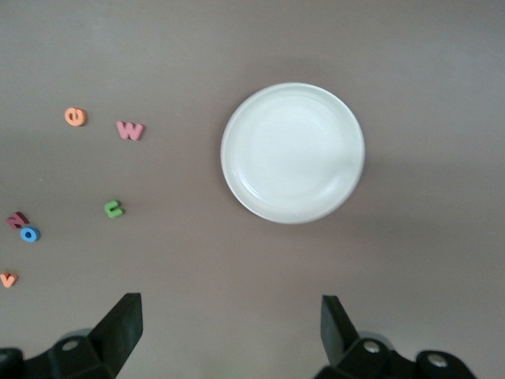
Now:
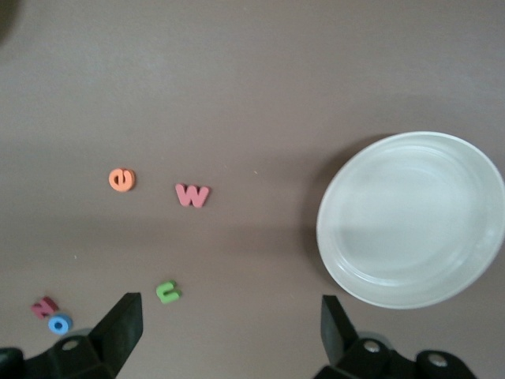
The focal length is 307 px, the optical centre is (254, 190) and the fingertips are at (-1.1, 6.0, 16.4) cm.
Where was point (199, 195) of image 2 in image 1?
[135, 131]
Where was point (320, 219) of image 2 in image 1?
[223, 151]
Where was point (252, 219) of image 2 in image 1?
[176, 152]
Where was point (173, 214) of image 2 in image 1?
[115, 145]
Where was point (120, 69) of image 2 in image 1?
[71, 28]
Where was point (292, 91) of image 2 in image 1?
[202, 50]
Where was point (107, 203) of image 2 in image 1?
[64, 135]
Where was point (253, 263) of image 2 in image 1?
[179, 187]
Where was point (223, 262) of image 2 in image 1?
[156, 186]
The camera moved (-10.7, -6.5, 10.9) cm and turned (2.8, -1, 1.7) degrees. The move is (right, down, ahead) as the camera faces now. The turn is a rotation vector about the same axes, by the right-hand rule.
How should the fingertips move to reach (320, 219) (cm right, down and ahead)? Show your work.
Same point in image 1: (223, 151)
Lens distortion: small
Without the rotation = (223, 151) rotated by (-2.8, 1, -1.7) degrees = (228, 167)
Shift in x = 228 - 320 = -92 px
Pixels from centre = 228 - 254 = -26 px
Depth = (focal length * move right - pixels from centre * move ahead) / shift = (307 * (-10.7) - (-26) * 10.9) / (-92) = (-3284.9 - (-283.4)) / (-92) = -3001.5 / (-92) = 32.6 cm
Right of the camera = (x - centre x) * depth / focal length = (320 - 254) * 32.6 / 307 = 7.0 cm
Down from the camera = (y - centre y) * depth / focal length = (219 - 190) * 32.6 / 307 = 3.1 cm
Offset = (right, down, depth) - fingertips = (7.0, 3.1, 32.6) - (-1.1, 6.0, 16.4) = (8.1, -2.9, 16.2) cm
Would the fingertips close on that exact spot? no
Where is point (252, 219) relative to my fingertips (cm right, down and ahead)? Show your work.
Same point in image 1: (176, 152)
Lens distortion: small
Without the rotation = (176, 152) rotated by (-2.8, 1, -1.7) degrees = (181, 170)
Shift in x = 181 - 252 = -71 px
Pixels from centre = 181 - 254 = -73 px
Depth = (focal length * move right - pixels from centre * move ahead) / shift = (307 * (-10.7) - (-73) * 10.9) / (-71) = (-3284.9 - (-795.7)) / (-71) = -2489.2 / (-71) = 35.1 cm
Right of the camera = (x - centre x) * depth / focal length = (252 - 254) * 35.1 / 307 = -0.2 cm
Down from the camera = (y - centre y) * depth / focal length = (219 - 190) * 35.1 / 307 = 3.3 cm
Offset = (right, down, depth) - fingertips = (-0.2, 3.3, 35.1) - (-1.1, 6.0, 16.4) = (0.9, -2.7, 18.7) cm
Would the fingertips close on that exact spot? no
